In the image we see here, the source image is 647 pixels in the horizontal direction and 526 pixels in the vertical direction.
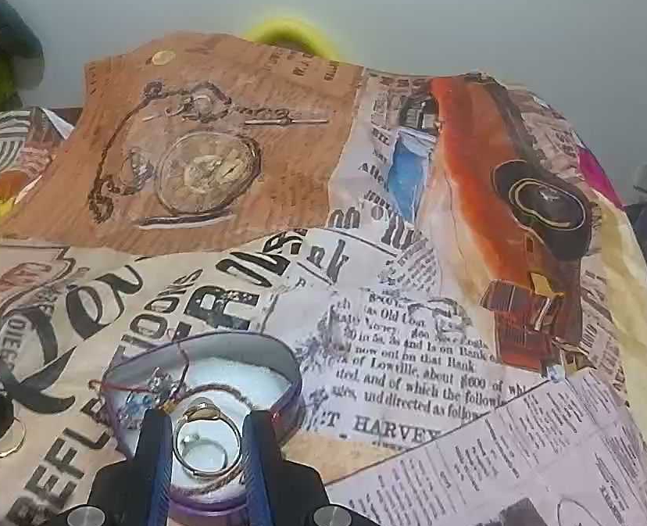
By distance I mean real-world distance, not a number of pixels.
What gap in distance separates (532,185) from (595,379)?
0.349 m

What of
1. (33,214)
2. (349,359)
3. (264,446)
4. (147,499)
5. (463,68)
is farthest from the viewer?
(463,68)

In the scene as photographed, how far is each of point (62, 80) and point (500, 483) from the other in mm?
1800

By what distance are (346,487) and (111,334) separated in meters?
0.168

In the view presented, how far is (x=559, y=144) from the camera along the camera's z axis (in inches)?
24.37

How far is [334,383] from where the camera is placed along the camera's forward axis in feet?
0.879

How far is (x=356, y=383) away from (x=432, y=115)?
1.738 feet

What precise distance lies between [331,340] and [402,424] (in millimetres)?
70

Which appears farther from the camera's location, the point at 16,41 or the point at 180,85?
the point at 16,41

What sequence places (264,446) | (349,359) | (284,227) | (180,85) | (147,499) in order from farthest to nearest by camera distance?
(180,85) > (284,227) > (349,359) > (264,446) > (147,499)

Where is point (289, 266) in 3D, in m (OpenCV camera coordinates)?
(-0.025, 0.003, 0.359)

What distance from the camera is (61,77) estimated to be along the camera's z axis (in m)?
1.474

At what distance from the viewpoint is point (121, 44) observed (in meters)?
1.382

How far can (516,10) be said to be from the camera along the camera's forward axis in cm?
114.1

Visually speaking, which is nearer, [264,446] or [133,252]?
[264,446]

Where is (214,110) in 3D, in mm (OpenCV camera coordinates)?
(-132, -198, 591)

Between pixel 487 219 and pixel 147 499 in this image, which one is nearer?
pixel 147 499

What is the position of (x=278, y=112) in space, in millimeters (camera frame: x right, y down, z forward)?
(-50, -190, 592)

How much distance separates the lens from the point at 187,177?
55.1 centimetres

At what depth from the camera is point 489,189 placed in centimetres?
59.0

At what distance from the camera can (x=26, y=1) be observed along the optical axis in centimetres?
128.2

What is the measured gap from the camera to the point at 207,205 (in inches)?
20.49

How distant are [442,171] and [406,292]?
1.026ft
